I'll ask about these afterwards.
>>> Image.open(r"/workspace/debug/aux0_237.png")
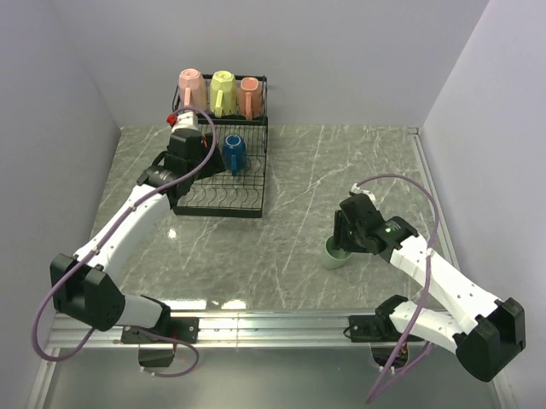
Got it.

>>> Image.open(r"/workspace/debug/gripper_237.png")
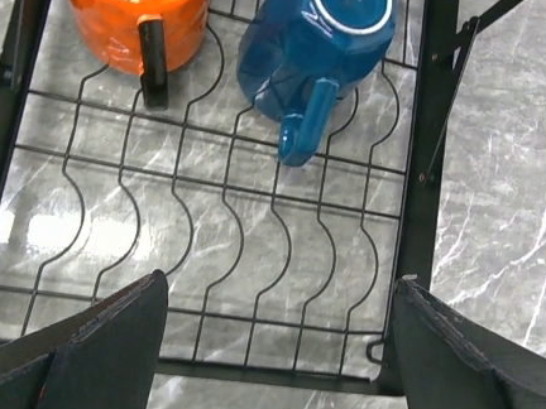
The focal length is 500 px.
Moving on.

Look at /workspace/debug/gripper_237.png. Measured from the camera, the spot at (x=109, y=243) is 35.1 cm away.
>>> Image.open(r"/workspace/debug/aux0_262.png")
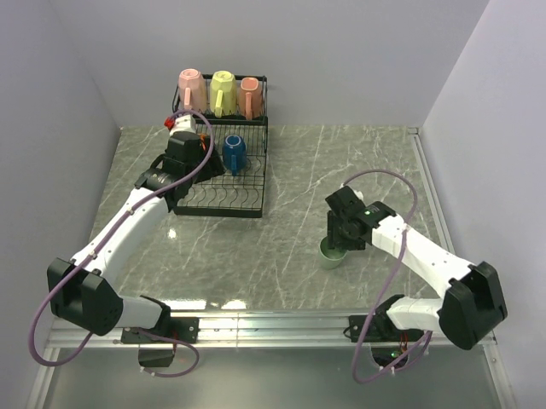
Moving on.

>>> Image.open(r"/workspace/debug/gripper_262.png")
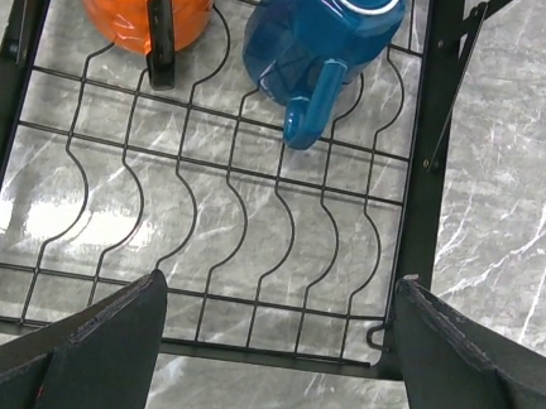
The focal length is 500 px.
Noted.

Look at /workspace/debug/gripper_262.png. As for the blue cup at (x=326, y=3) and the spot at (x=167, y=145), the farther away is the spot at (x=167, y=145).
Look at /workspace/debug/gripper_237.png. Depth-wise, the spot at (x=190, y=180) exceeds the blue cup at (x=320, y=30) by 10.3 cm.
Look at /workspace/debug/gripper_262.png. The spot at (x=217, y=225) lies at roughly 36.7 cm from the camera.
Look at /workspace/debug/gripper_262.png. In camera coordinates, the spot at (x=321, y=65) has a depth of 29.2 cm.
